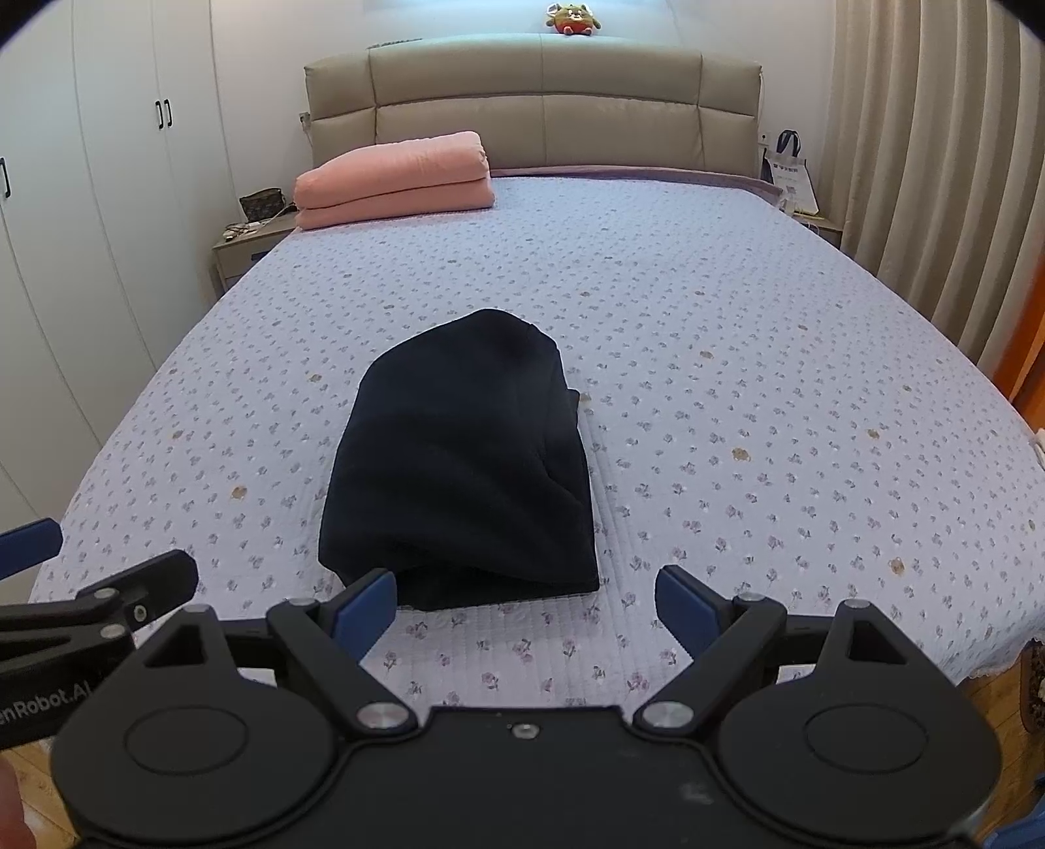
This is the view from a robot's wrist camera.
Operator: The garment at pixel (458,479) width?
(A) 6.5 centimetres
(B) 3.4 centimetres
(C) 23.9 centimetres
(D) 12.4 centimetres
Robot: (C)
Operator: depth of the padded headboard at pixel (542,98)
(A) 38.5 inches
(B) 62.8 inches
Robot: (B)
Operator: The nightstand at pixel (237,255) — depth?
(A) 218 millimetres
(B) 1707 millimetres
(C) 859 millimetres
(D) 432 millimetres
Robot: (B)
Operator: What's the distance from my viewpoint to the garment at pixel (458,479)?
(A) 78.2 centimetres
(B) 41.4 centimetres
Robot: (B)
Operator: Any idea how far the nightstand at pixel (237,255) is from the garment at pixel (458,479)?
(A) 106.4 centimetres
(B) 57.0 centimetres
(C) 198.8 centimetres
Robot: (C)
